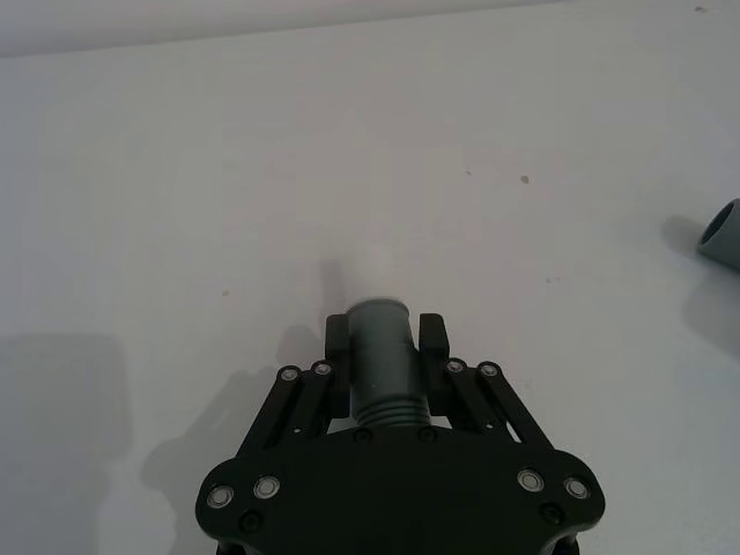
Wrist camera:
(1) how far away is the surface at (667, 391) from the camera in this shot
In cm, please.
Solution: approximately 19.5 centimeters
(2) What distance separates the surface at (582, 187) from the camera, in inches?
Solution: approximately 10.1 inches
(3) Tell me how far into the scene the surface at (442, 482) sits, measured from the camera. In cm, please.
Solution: approximately 10.3 centimeters
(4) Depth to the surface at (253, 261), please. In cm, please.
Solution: approximately 20.9 centimeters
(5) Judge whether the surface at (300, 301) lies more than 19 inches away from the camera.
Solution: no
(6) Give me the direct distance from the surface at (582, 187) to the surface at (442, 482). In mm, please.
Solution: approximately 211 millimeters
